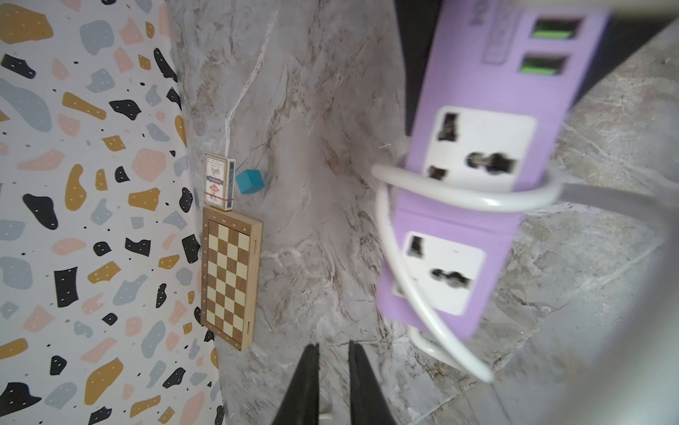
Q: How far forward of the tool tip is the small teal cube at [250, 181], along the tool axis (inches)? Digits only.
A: 12.2
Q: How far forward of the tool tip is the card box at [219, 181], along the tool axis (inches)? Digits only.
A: 13.8
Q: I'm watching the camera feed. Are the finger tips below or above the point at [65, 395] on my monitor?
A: above
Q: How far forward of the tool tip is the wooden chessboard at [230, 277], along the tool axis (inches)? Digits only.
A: 11.1
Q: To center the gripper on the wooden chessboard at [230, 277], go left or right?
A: left
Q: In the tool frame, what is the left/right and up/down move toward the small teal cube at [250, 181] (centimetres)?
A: left 13.7; down 3.3
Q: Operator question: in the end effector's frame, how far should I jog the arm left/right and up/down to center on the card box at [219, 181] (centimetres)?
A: left 20.8; down 4.6
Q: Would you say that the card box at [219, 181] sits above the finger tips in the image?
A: yes
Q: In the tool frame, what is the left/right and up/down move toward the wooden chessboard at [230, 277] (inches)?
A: left 7.5; down 7.6
